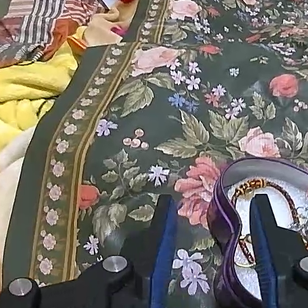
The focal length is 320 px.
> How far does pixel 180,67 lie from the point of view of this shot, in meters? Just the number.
0.286
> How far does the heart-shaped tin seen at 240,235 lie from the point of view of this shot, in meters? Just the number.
0.168
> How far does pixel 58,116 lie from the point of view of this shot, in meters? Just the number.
0.268
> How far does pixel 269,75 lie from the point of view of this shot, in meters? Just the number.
0.276
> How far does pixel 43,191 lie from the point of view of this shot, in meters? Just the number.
0.233
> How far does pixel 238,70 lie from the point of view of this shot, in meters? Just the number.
0.290
